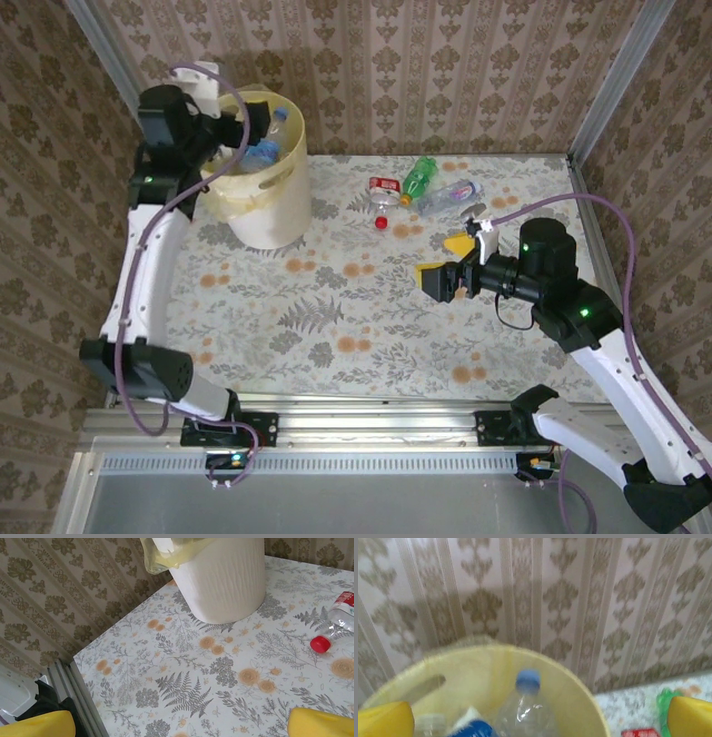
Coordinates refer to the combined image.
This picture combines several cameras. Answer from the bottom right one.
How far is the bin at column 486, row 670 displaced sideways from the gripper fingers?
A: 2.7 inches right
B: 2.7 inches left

B

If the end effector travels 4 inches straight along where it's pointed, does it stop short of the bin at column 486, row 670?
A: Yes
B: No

A

